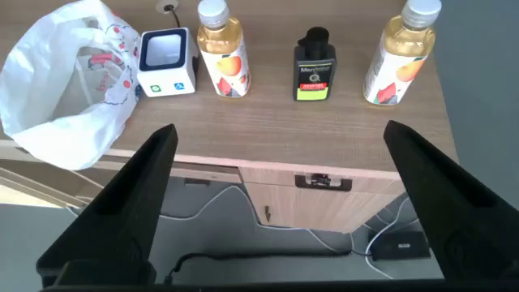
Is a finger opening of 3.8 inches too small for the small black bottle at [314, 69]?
No
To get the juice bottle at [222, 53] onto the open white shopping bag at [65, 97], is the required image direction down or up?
Down
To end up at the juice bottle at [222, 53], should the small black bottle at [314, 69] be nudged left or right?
Left
